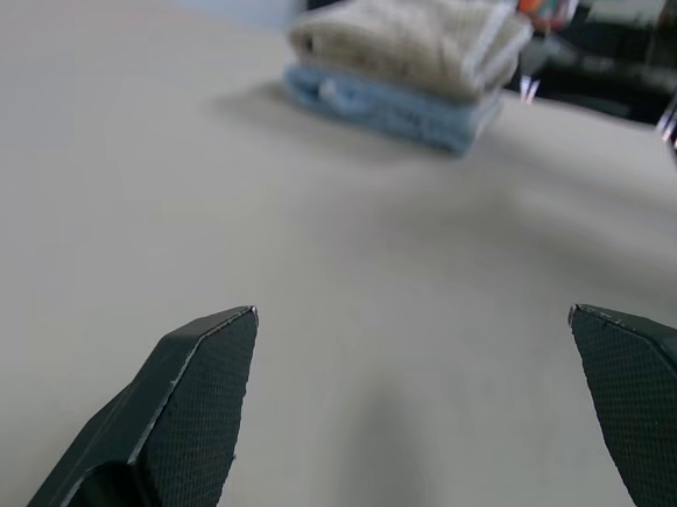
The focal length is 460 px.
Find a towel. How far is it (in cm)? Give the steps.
Location: (408, 40)
Endpoints: (295, 51), (519, 51)
Span in pixels = 519 - 295 = 224 px
True span ~ 16.8 cm
Distance = focal length * true span / span in pixels = 460 * 16.8 / 224 = 34.5 cm
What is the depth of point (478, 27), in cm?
31.9
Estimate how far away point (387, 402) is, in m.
0.139
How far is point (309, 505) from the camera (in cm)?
10.7
